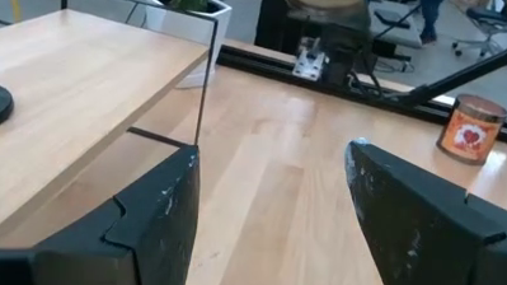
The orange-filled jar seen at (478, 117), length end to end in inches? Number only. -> 4.1
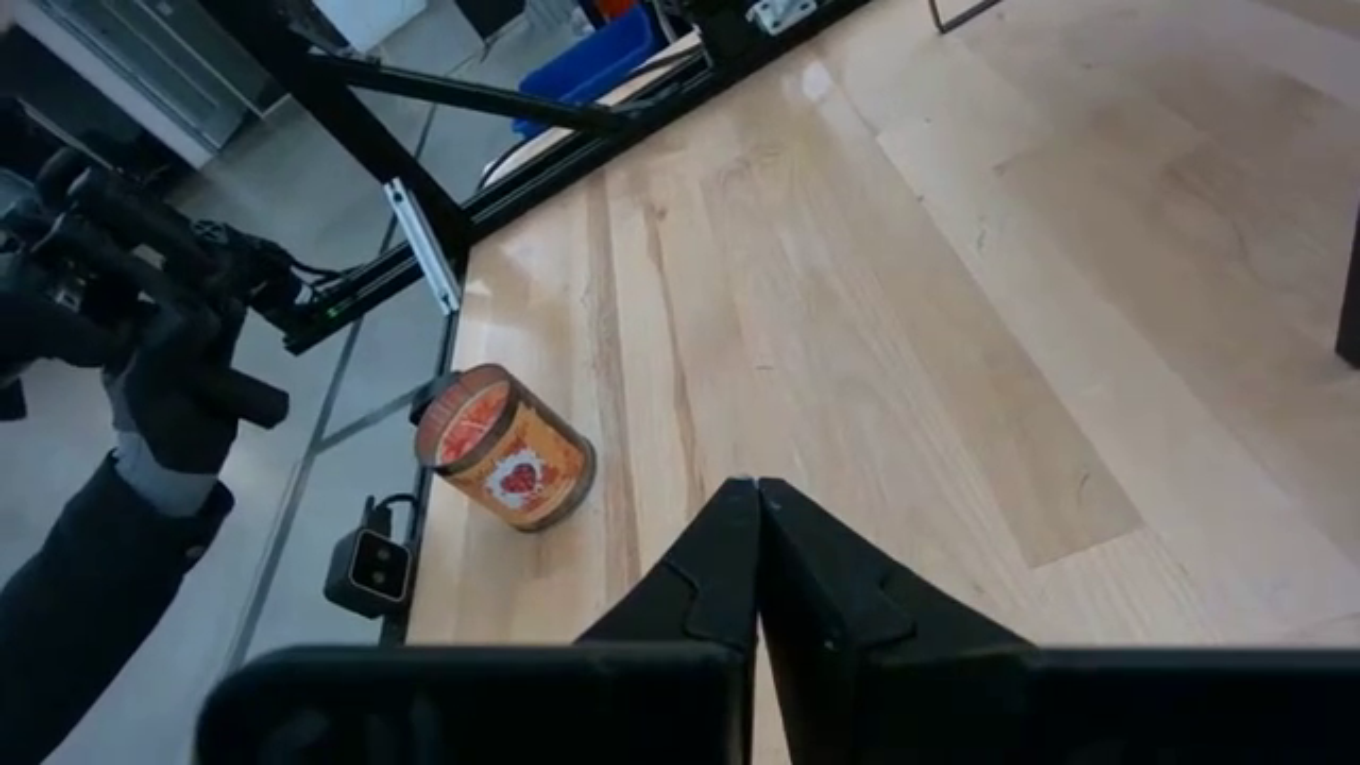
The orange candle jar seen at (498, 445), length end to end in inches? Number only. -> 4.5
